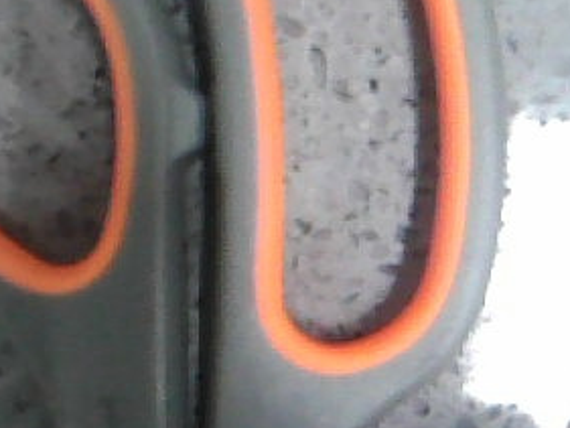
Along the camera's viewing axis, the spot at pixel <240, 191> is 10.4 cm out.
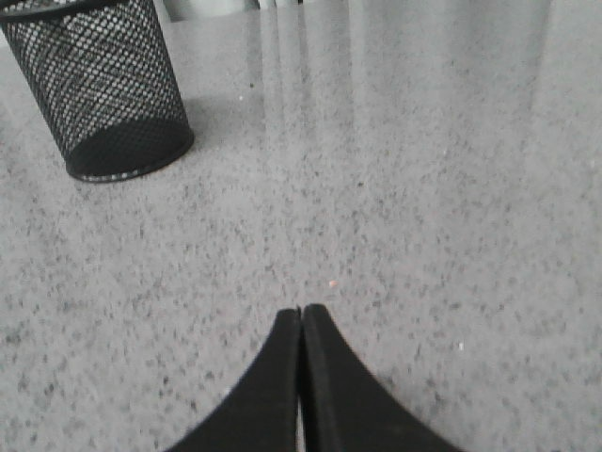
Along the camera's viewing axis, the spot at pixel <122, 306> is 18.8 cm out.
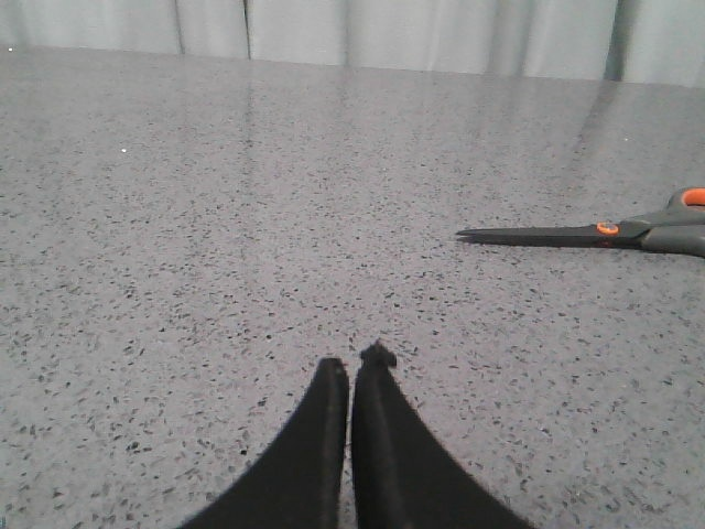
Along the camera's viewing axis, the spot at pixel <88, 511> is 14.8 cm out.
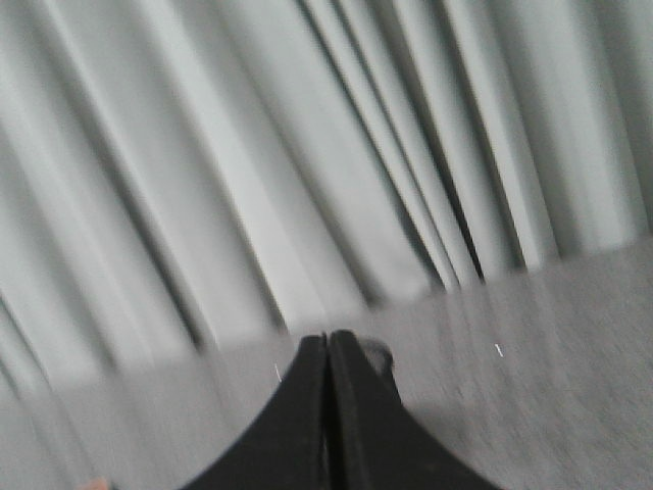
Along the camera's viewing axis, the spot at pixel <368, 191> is 72.4 cm out.
